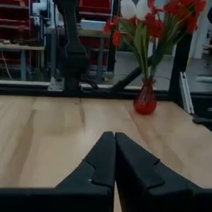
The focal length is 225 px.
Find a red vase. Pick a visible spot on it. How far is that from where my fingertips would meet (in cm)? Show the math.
Where the fingertips would meet: pixel (117, 144), depth ~ 11.0 cm
Red vase: pixel (144, 98), depth ~ 66.0 cm
Forward = object depth - fingertip depth = 66.0 - 11.0 = 55.0 cm
Right of the fingertips ~ 12.9 cm
Down from the fingertips ~ -3.9 cm
Total distance = sqrt(forward**2 + right**2 + down**2) = sqrt(55.0**2 + 12.9**2 + (-3.9)**2) = 56.6 cm
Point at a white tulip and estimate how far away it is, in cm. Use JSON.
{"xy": [129, 8], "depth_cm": 49.7}
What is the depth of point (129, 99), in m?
0.777
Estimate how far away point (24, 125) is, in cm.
53.4
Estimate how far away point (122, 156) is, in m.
0.084
